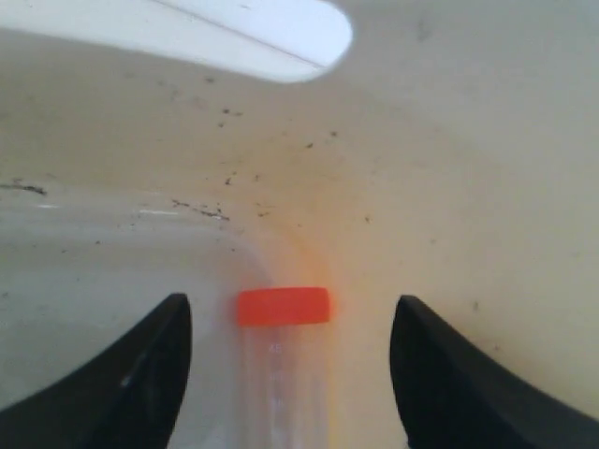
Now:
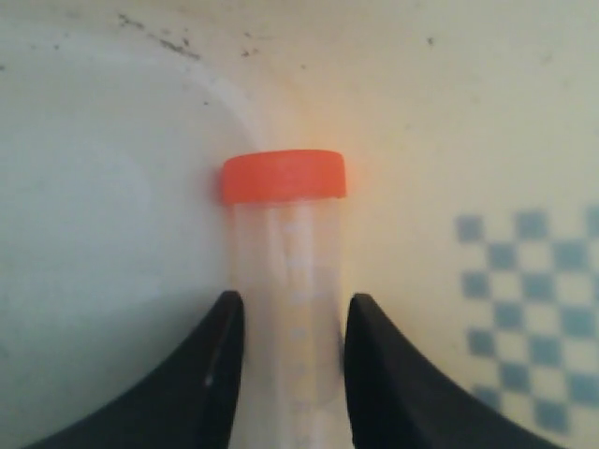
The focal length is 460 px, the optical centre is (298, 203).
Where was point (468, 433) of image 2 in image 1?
on the gripper
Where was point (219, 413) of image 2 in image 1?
on the gripper
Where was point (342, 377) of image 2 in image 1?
on the gripper
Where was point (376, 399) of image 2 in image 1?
on the gripper
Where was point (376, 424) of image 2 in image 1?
on the gripper
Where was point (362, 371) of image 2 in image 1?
on the gripper
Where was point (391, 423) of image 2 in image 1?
on the gripper
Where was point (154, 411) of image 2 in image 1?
on the gripper
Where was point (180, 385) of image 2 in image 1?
on the gripper
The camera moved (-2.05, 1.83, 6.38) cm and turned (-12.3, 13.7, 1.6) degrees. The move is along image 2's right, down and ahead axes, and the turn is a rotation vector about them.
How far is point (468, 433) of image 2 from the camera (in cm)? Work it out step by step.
In image 1: it moves with the camera, so can't triangulate
Depth ≈ 6.0 cm
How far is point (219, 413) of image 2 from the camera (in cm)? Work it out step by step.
In image 1: it moves with the camera, so can't triangulate
Depth ≈ 6.7 cm
